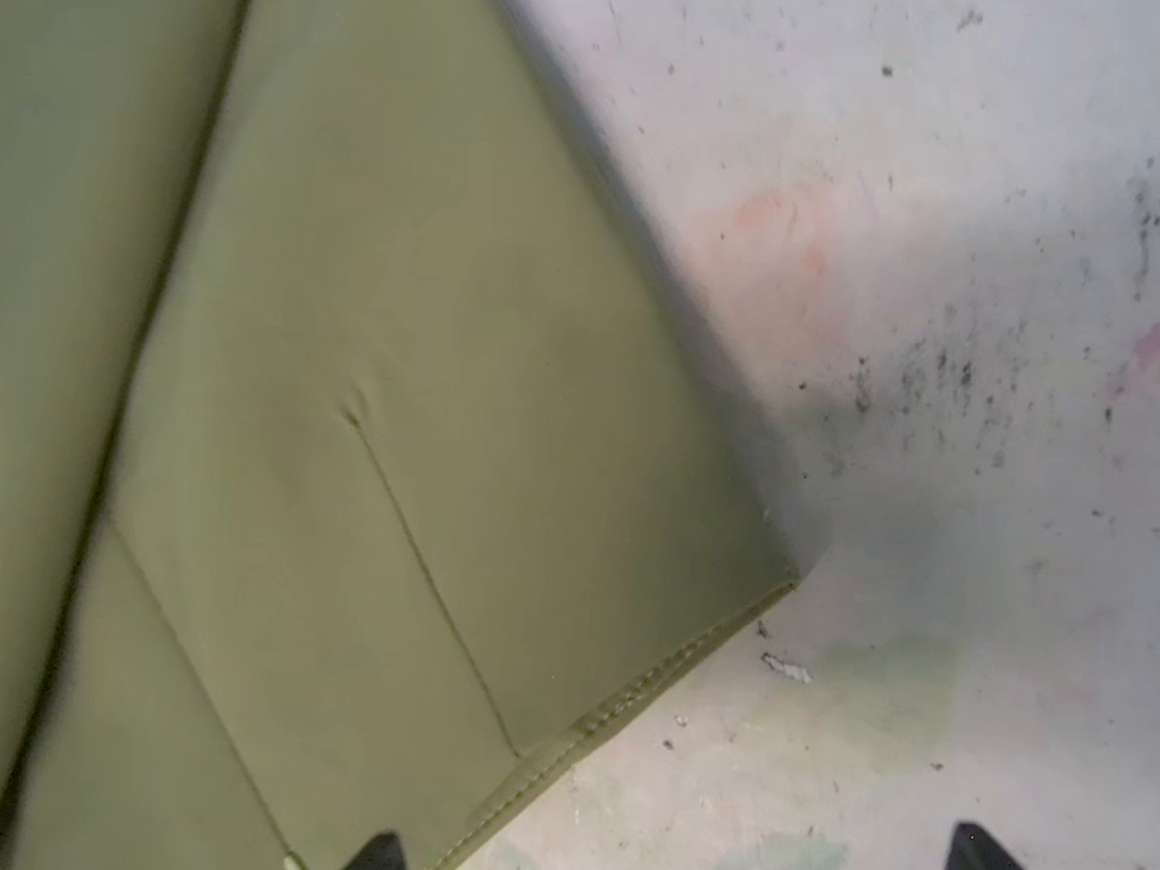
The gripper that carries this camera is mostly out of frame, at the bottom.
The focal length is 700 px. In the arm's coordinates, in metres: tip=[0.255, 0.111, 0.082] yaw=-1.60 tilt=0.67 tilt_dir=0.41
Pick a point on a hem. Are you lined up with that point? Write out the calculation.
Hem: at (625, 696)
Going straight down, the gripper lands at: (758, 726)
Offset right in the picture ≈ -0.032 m
Offset up in the picture ≈ 0.005 m
Picture right, in the arm's axes = (cos(yaw), sin(yaw)) = (cos(-1.60), sin(-1.60)) = (-0.029, -1.000)
Picture up, in the arm's axes = (-sin(yaw), cos(yaw)) = (1.000, -0.029)
Move = offset right × picture right + offset up × picture up = -0.032 × (-0.029, -1.000) + 0.005 × (1.000, -0.029) = (0.006, 0.032) m
New position = tip + move = (0.255, 0.111) + (0.006, 0.032) = (0.261, 0.143) m
Length of the move = √(0.006² + 0.032²) = 0.033 m
Lined up (within 0.02 m)? 0.033 ≥ 0.02, so no
